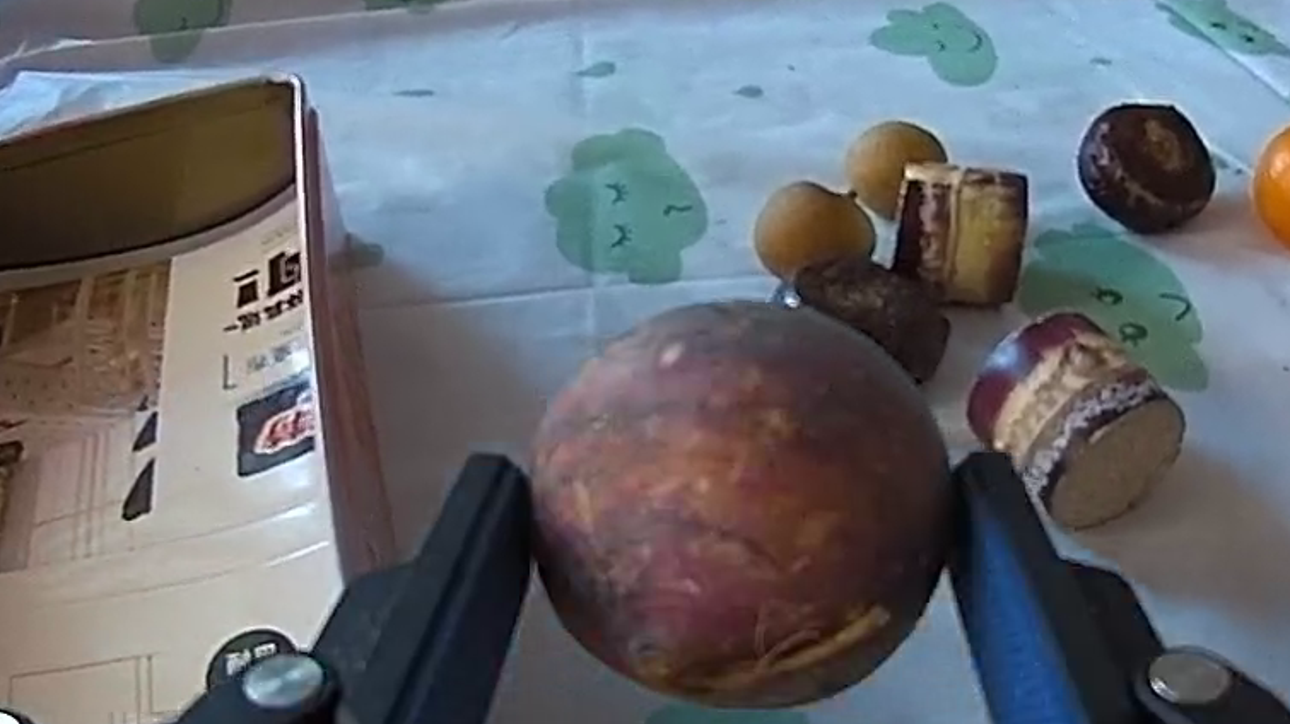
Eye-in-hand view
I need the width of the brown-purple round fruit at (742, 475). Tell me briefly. Something like 4.4 cm.
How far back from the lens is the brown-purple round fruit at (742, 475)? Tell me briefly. About 9.9 cm.
